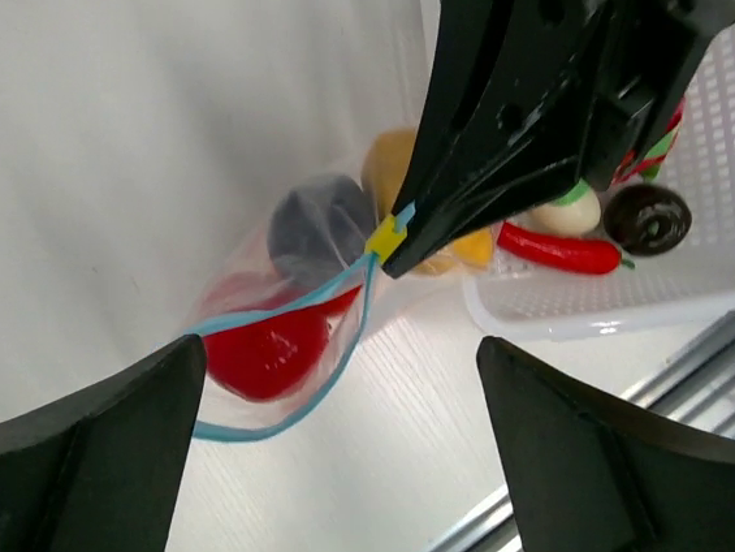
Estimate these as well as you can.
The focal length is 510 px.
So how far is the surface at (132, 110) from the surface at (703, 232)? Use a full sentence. A string stretched from the surface at (132, 110) to the surface at (703, 232) would measure 0.480 metres.
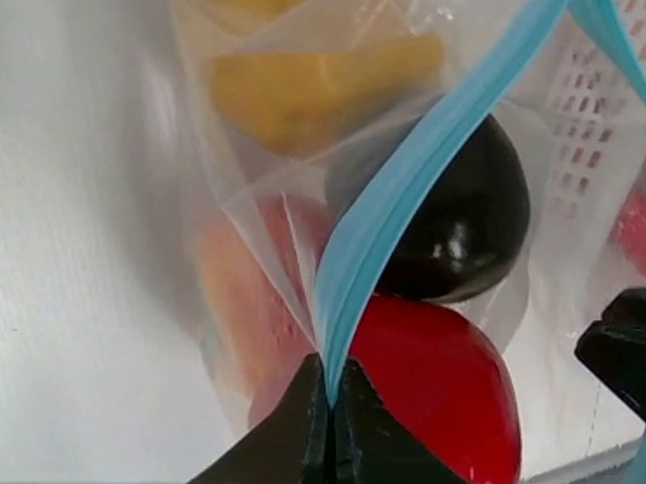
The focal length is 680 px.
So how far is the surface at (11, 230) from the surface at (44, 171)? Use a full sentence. A string stretched from the surface at (11, 230) to the surface at (44, 171) would measure 0.027 metres.
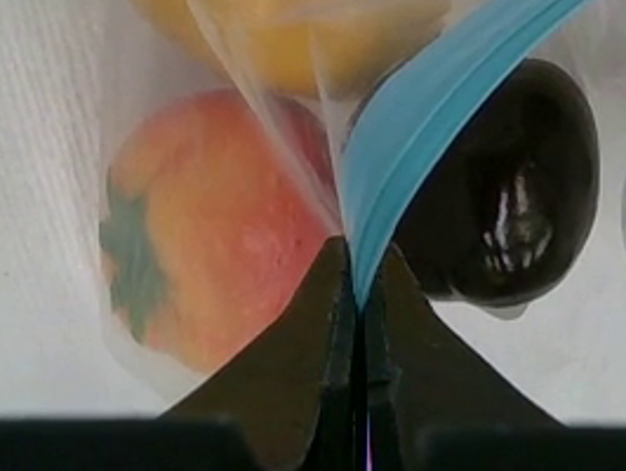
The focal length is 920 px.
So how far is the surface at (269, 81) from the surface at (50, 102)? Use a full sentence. A string stretched from the surface at (269, 81) to the surface at (50, 102) would measure 0.102 metres.
